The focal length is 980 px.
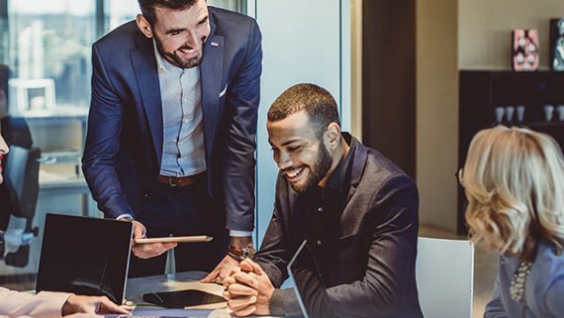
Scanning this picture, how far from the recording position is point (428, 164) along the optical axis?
9.89 m

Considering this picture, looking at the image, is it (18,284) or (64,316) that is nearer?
(64,316)

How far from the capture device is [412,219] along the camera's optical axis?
9.22 feet

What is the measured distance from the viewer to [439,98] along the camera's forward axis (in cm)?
959

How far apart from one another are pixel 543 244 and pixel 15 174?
3.63 meters

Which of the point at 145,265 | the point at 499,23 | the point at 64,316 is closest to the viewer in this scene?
the point at 64,316

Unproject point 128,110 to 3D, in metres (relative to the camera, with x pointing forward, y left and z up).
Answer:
(3.55, 0.56, 0.18)

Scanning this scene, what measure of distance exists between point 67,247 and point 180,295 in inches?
14.0

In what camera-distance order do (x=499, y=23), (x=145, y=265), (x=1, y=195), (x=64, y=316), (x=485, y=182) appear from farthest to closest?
(x=499, y=23)
(x=1, y=195)
(x=145, y=265)
(x=64, y=316)
(x=485, y=182)

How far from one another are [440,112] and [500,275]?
749 cm

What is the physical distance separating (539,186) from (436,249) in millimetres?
949

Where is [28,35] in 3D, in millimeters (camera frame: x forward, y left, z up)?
(4898, 1266, 617)

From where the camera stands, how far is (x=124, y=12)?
16.2 ft

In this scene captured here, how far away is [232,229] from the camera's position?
347 centimetres

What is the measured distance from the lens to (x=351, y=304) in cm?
261

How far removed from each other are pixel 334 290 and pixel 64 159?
2.77 metres

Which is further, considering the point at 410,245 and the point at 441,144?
the point at 441,144

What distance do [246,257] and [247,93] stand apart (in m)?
0.69

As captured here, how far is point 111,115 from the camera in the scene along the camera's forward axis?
3.50 metres

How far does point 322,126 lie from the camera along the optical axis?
9.75 ft

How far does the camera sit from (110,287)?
2.68 metres

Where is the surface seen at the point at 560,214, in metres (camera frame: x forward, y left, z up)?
(2.01, -0.57, -0.11)

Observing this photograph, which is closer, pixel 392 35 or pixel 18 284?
pixel 18 284
